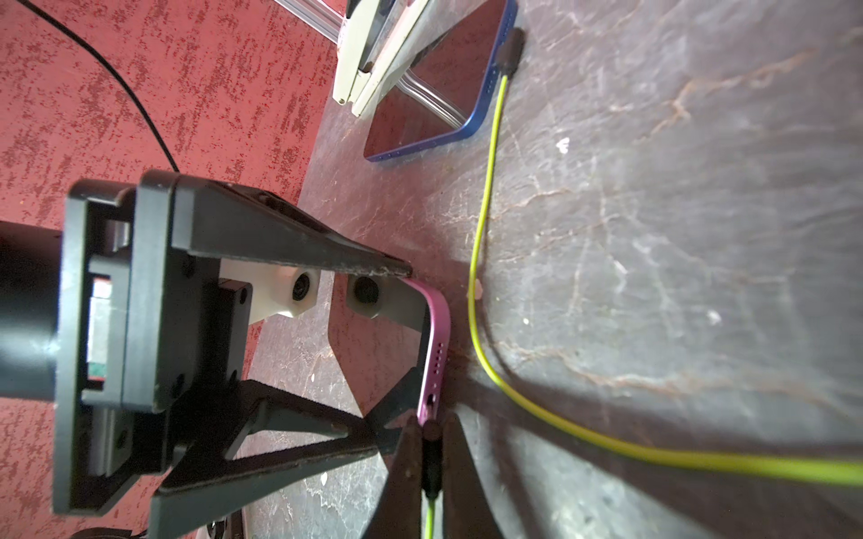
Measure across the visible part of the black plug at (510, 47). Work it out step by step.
True size: about 2.2 cm
Opposite edges: (502, 74), (517, 28)
Size in pixels = sqrt((517 - 502)^2 + (74 - 28)^2) = 48 px
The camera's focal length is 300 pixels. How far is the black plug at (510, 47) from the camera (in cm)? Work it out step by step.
Depth = focal length * true size / size in pixels = 300 * 2.2 / 48 = 13.8 cm
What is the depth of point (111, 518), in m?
0.461
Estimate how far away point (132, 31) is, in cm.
47.4
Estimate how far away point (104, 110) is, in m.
0.456
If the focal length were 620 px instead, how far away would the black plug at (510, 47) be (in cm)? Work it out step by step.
Depth = focal length * true size / size in pixels = 620 * 2.2 / 48 = 28.4 cm
